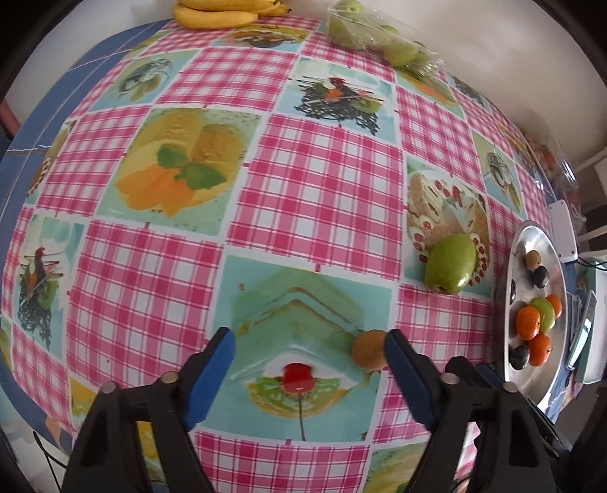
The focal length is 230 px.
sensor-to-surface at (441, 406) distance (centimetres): 6.2
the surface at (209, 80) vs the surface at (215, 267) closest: surface at (215, 267)
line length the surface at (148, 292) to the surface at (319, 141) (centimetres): 17.0
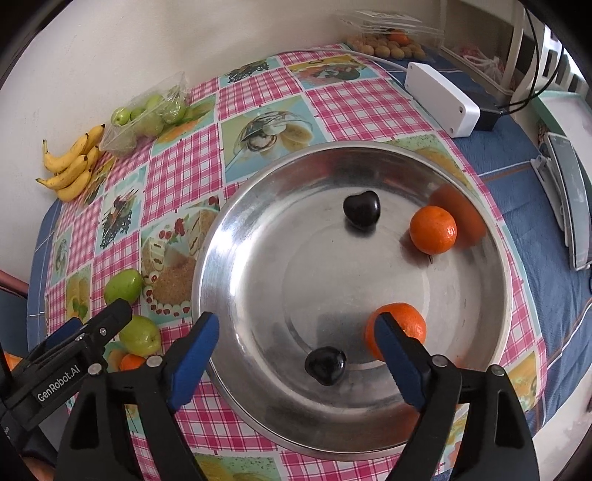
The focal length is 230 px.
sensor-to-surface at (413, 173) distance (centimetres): 15.9
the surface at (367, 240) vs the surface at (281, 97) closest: surface at (367, 240)
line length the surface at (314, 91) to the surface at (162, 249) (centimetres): 27.3
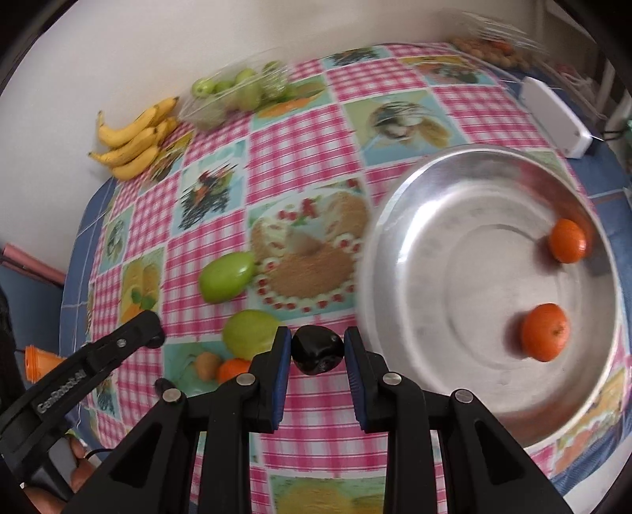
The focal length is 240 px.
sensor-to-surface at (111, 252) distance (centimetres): 32.9
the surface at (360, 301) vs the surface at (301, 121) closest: surface at (360, 301)
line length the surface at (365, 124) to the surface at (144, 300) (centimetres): 34.1
